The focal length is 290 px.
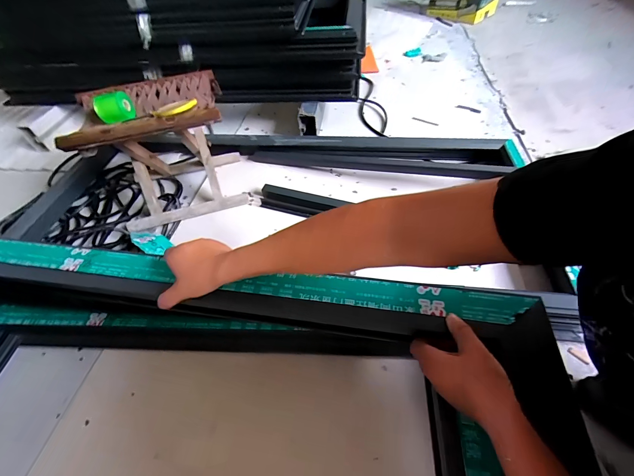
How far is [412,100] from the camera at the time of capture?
1.127 m

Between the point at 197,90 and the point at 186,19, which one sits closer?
the point at 197,90

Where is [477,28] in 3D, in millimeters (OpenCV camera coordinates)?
(835, -1086, 1503)

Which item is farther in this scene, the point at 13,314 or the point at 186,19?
the point at 186,19

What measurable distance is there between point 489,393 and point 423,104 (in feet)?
3.573

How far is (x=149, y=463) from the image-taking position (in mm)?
462

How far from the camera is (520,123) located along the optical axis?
0.978m

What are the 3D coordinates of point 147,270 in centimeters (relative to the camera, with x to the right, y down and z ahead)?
(-26.3, 5.0, 45.1)

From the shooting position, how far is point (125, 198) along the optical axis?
2.809 ft

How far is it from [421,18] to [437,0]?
154 millimetres

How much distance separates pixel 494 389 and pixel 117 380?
0.612 metres

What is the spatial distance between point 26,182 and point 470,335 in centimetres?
133.0

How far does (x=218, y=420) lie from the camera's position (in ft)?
1.765

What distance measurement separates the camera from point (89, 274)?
453 mm

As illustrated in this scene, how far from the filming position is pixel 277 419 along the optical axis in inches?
22.41

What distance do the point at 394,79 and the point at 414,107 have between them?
307mm

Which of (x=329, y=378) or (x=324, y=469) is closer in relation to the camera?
(x=324, y=469)

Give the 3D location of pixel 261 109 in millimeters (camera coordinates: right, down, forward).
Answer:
(-214, -498, 1128)

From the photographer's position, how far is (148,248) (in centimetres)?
68.0

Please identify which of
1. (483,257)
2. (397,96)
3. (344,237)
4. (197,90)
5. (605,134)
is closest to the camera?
(483,257)

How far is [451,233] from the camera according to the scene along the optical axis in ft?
0.866

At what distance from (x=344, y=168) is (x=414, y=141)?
0.215 meters

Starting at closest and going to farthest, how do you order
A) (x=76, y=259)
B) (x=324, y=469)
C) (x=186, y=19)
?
(x=76, y=259)
(x=324, y=469)
(x=186, y=19)
